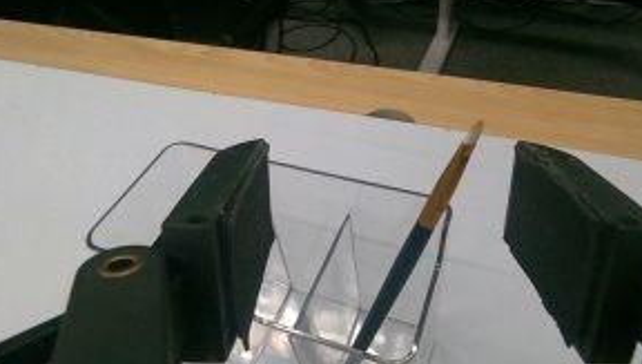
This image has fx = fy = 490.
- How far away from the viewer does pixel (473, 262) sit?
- 10.9 in
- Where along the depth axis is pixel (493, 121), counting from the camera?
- 15.5 in
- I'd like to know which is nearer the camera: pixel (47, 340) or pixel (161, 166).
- pixel (47, 340)
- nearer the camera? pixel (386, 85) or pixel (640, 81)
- pixel (386, 85)
